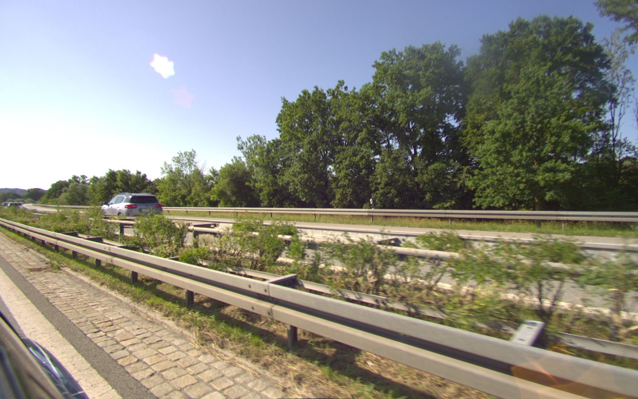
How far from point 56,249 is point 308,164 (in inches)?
1156

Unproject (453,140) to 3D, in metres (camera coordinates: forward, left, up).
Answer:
(36.73, -15.40, 6.24)

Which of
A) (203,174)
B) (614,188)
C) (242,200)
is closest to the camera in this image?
(614,188)

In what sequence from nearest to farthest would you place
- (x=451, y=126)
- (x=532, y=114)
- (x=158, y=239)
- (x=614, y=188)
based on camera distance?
1. (x=158, y=239)
2. (x=532, y=114)
3. (x=614, y=188)
4. (x=451, y=126)

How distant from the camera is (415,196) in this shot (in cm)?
4310

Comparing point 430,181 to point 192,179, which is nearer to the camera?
point 430,181

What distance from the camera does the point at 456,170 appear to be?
133 ft

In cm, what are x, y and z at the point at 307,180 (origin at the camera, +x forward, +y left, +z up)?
(3787, 79, 200)

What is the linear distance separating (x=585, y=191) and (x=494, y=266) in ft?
90.2

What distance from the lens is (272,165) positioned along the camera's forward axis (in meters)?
54.5

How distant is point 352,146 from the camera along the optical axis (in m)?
50.7

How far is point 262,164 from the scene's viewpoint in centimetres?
5534

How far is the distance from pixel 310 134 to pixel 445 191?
66.9ft

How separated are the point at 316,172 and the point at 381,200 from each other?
8.44 metres

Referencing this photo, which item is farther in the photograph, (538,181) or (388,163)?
(388,163)

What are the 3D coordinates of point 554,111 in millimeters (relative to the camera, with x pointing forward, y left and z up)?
(23121, -16782, 5861)

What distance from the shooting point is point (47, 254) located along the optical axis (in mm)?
9161

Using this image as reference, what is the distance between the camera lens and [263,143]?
207ft

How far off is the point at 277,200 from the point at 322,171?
55.8ft

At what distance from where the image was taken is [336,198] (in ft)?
152

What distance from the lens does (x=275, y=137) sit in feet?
190

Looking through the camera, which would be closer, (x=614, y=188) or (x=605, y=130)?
(x=605, y=130)

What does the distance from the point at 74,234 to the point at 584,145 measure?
29.5 m
